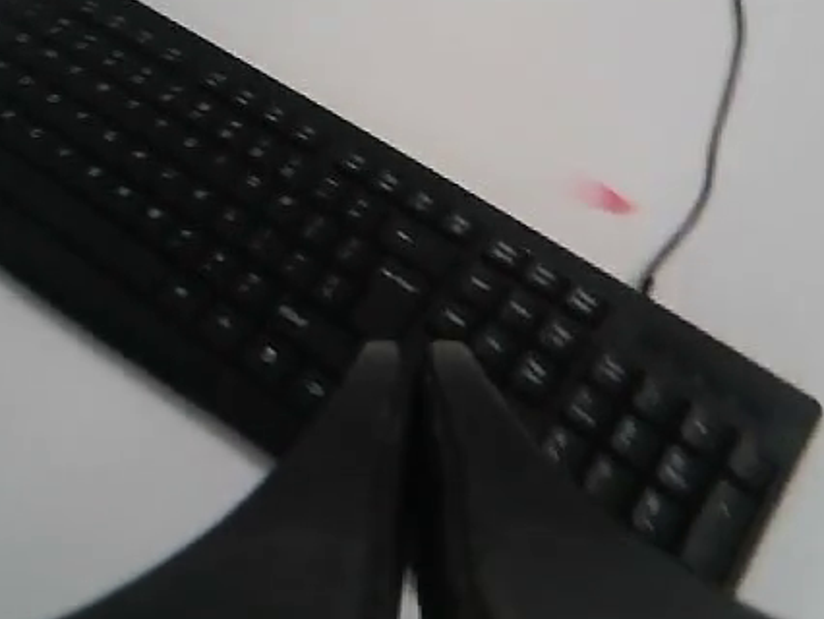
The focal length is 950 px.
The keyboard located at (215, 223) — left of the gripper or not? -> Yes.
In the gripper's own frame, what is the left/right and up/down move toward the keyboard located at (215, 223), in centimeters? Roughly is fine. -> 8 cm to the left / 8 cm down.
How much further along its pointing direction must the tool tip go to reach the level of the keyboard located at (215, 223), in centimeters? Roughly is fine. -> 28 cm.
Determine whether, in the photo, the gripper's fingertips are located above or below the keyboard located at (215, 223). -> Below.
